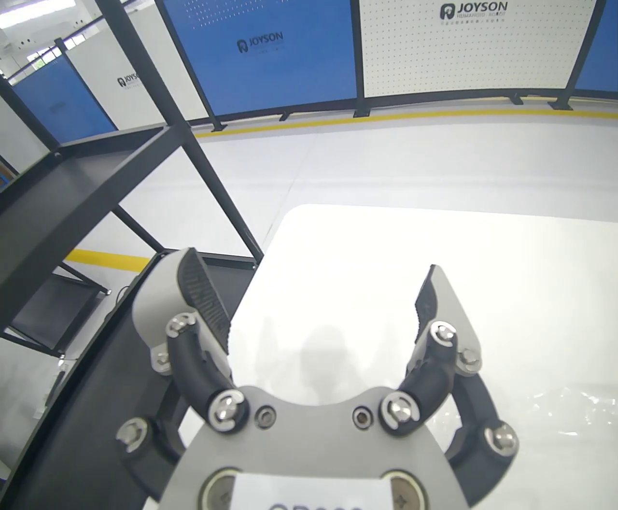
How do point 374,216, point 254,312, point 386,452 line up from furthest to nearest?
point 374,216 → point 254,312 → point 386,452

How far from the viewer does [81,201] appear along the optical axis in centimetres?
22.7

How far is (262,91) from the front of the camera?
194.5 cm

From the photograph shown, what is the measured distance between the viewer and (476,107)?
163.6cm

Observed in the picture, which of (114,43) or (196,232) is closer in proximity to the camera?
(196,232)

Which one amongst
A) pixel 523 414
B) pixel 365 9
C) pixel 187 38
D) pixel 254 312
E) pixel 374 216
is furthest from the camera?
pixel 187 38

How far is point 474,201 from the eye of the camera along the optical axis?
1102mm

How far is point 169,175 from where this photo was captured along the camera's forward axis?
6.250 feet

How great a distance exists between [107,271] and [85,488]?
131.6 cm

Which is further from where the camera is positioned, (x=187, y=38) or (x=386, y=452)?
(x=187, y=38)

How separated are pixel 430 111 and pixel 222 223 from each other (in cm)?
173.8

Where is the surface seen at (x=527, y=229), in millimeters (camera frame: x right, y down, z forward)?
(221, -26, 228)

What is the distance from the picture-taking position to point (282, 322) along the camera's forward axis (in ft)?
0.733

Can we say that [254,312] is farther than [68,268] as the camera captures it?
No

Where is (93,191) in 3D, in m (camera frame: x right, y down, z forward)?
(-0.239, -0.068, 0.236)

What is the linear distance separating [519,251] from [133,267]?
5.467ft

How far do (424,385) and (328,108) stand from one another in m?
2.279

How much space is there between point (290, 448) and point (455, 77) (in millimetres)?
2260

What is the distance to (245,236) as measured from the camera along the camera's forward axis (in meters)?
0.502

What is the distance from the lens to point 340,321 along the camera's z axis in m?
0.213

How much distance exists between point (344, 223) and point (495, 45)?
2.068 metres

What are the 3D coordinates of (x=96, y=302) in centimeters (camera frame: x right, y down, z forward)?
(-119.6, 26.3, 120.2)

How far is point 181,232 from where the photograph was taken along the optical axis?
1407mm
